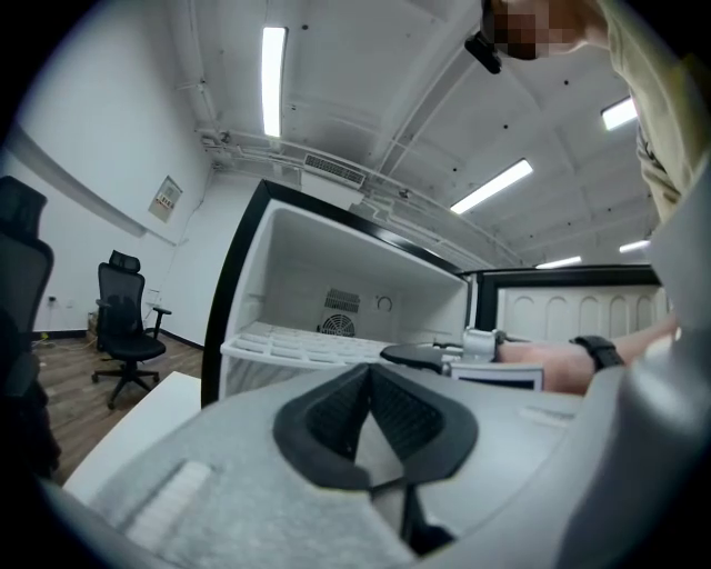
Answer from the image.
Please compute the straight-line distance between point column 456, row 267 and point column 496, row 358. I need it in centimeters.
~23.9 centimeters
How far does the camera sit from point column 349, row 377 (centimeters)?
~9.0 centimeters
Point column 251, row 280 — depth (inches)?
~7.0 inches
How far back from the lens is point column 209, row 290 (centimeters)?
~211.1 centimeters
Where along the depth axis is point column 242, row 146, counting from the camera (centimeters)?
~190.2 centimeters
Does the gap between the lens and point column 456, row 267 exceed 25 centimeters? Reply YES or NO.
YES
